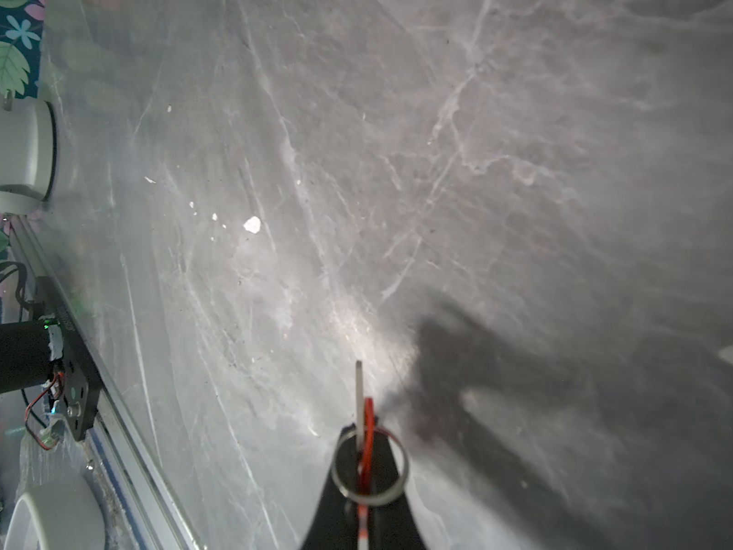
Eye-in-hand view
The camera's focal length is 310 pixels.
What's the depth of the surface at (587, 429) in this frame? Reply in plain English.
In camera coordinates, the surface at (587, 429) has a depth of 9 cm.

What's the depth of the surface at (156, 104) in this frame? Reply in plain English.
In camera coordinates, the surface at (156, 104) has a depth of 22 cm.

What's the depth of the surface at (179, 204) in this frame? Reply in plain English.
In camera coordinates, the surface at (179, 204) has a depth of 20 cm.

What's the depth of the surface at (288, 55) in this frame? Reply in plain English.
In camera coordinates, the surface at (288, 55) has a depth of 14 cm.

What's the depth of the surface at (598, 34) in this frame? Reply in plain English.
In camera coordinates, the surface at (598, 34) has a depth of 8 cm.

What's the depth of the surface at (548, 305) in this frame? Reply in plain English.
In camera coordinates, the surface at (548, 305) has a depth of 9 cm.

